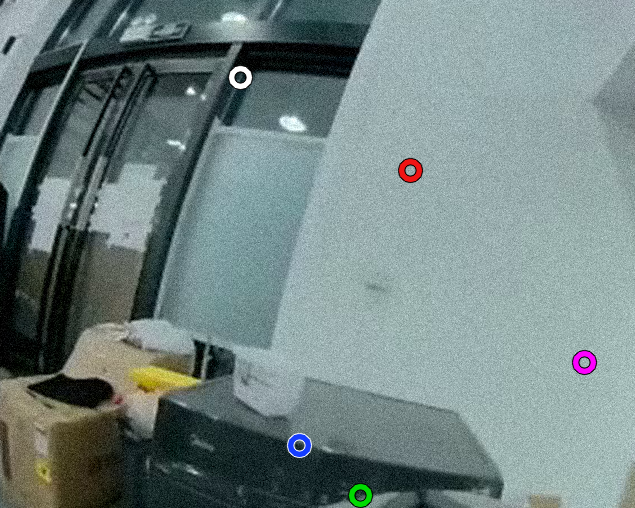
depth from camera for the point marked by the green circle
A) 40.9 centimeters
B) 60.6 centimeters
A
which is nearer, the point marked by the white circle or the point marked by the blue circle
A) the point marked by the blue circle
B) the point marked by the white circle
A
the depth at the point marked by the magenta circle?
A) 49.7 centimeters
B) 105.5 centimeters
B
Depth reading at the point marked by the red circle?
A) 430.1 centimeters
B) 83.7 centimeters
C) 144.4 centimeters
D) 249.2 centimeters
C
